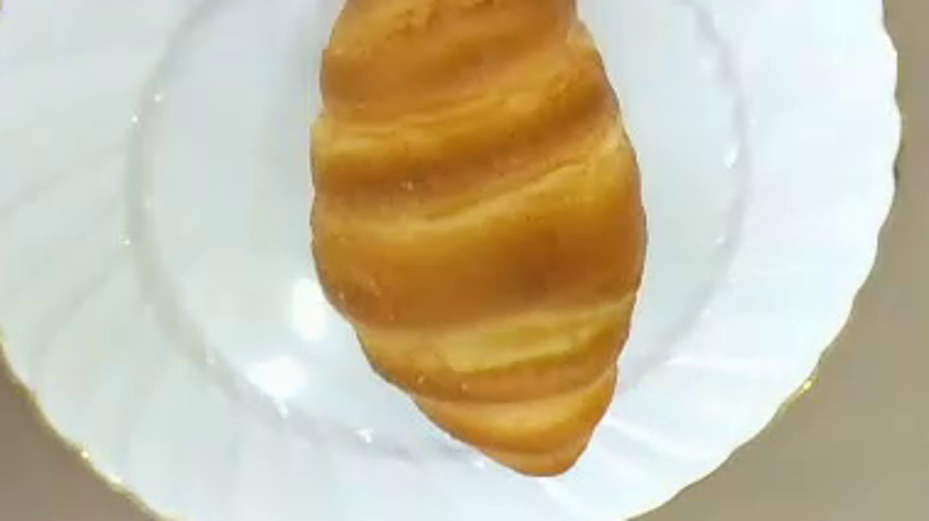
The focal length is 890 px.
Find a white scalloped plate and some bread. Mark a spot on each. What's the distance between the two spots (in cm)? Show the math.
White scalloped plate: at (143, 97), depth ≈ 17.3 cm
Bread: at (475, 219), depth ≈ 16.3 cm
Difference in the image plane ≈ 7.5 cm
Depth difference = 17.3 - 16.3 = 1.0 cm
Total distance = √(difference in the image plane² + depth difference²) = √(7.5² + 1.0²) = 7.6 cm
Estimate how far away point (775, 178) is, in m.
0.209
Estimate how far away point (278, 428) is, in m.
0.227
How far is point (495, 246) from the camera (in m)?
0.164
